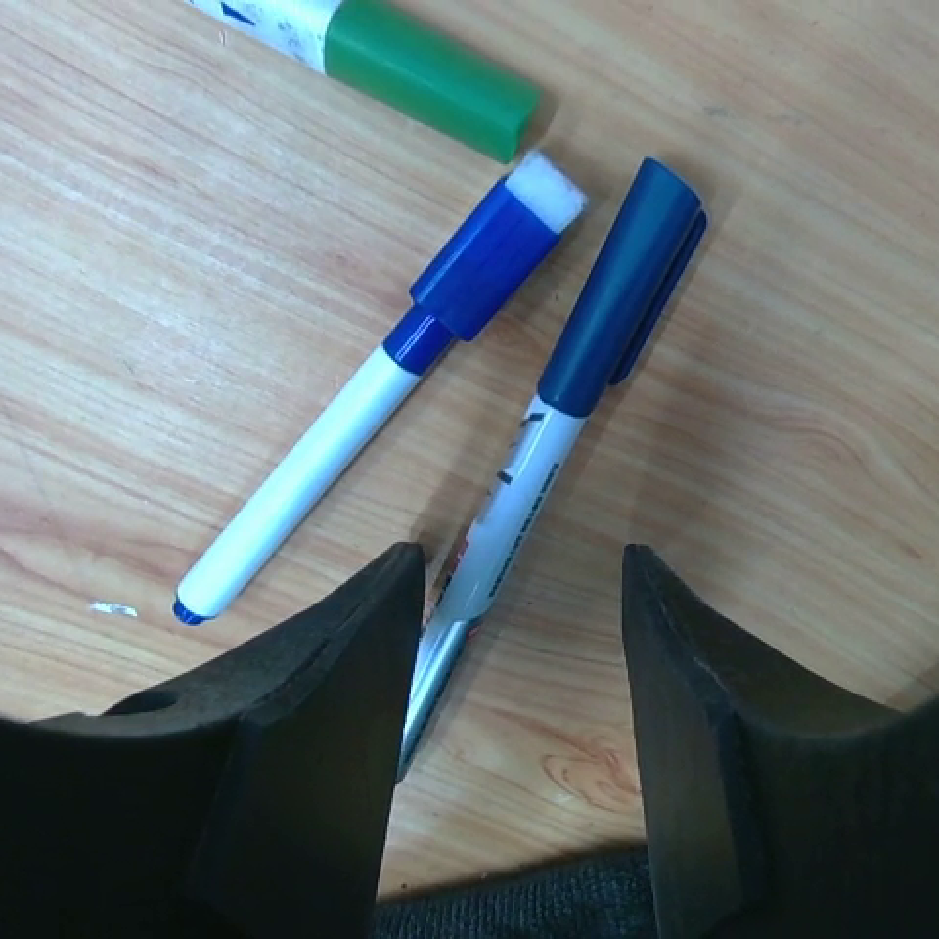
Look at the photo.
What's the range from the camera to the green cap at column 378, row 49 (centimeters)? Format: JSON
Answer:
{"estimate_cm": 10.7}
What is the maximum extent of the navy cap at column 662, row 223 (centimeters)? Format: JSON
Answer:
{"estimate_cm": 4.1}
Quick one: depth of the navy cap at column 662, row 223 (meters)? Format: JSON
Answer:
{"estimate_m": 0.118}
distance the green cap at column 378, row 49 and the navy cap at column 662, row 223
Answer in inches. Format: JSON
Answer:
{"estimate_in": 1.9}
